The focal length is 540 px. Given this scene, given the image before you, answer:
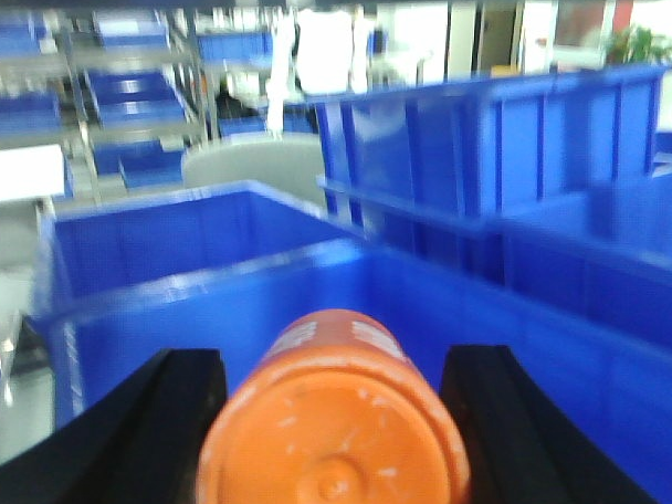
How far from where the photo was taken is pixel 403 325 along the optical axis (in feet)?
1.813

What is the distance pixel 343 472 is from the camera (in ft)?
0.299

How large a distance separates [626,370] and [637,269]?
149 mm

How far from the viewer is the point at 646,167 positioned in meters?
0.743

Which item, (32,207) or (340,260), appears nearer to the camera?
(340,260)

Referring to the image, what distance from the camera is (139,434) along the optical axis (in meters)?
0.087

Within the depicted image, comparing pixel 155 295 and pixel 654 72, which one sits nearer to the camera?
pixel 155 295

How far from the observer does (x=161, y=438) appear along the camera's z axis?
0.281ft

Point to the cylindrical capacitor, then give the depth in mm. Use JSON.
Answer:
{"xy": [331, 449], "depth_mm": 92}

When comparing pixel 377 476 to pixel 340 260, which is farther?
pixel 340 260

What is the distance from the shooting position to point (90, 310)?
464 millimetres

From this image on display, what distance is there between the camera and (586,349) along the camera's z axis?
1.207ft

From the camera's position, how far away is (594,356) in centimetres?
36.3

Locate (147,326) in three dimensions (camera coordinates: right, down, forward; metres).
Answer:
(-0.163, 0.064, 0.474)

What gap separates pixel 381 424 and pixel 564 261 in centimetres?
49.8

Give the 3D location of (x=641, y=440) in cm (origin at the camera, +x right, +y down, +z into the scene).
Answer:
(18.6, 11.5, 34.5)

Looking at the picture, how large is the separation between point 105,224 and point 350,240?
1.489 feet

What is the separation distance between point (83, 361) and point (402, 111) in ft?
1.574
